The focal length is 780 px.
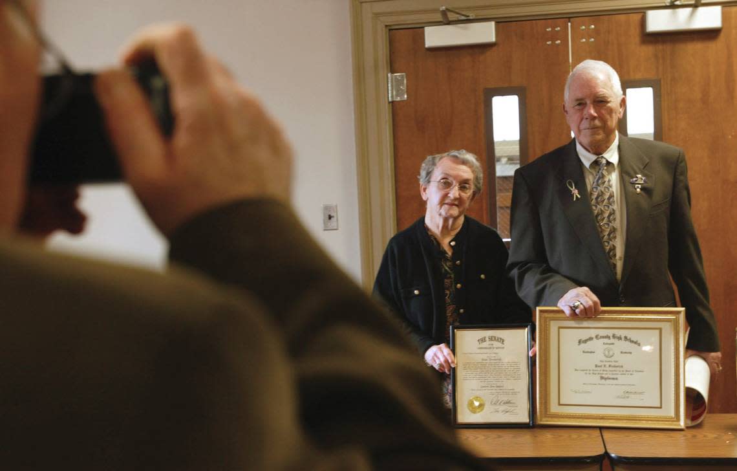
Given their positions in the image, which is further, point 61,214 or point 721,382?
point 721,382

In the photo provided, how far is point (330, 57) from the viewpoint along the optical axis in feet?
11.8

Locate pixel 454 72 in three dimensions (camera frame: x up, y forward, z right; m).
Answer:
(0.74, 3.52, 0.39)

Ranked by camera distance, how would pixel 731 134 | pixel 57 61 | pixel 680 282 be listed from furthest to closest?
pixel 731 134 → pixel 680 282 → pixel 57 61

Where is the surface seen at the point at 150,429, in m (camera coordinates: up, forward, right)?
(-0.05, 0.21, -0.06)

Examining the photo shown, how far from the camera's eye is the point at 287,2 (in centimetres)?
358

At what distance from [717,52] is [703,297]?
59.1 inches

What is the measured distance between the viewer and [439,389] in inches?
12.4

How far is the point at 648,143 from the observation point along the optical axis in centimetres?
246

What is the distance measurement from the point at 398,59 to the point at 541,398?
6.50ft

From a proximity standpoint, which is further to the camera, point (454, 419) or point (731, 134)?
point (731, 134)

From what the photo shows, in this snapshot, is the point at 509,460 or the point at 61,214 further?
the point at 509,460

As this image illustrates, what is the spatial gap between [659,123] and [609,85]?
1110 mm

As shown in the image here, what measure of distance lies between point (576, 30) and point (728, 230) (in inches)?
43.4

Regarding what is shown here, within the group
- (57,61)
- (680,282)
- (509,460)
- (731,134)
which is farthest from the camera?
(731,134)

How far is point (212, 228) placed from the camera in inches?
10.7

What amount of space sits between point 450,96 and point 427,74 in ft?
0.47

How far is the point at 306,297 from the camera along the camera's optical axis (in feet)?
0.90

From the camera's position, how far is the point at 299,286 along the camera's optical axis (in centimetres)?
28

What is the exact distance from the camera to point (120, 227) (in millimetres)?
382

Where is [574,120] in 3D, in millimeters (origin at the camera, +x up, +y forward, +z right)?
(366, 2482, 657)

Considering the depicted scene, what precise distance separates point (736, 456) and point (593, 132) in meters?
1.05

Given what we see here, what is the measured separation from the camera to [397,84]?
3543mm
